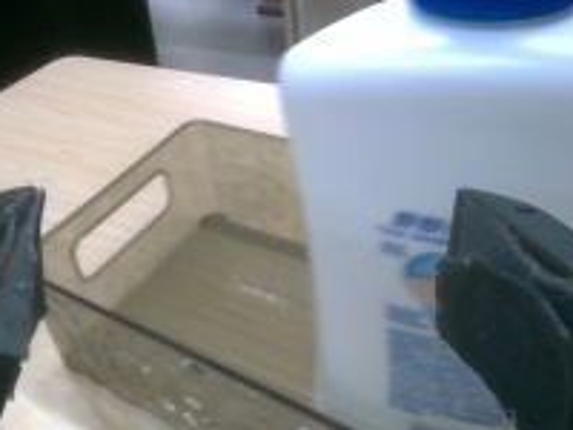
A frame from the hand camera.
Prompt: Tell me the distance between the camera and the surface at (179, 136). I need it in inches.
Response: About 15.2 inches

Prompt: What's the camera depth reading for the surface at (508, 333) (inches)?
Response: About 3.5 inches

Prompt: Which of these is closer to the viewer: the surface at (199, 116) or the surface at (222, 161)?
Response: The surface at (222, 161)

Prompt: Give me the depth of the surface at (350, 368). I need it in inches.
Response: About 8.2 inches

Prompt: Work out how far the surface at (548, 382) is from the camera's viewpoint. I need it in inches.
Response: About 3.2 inches

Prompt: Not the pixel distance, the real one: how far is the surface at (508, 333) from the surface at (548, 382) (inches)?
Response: About 0.3 inches

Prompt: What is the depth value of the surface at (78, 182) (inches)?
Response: About 19.1 inches

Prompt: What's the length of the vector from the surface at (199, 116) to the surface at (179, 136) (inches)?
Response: About 6.7 inches

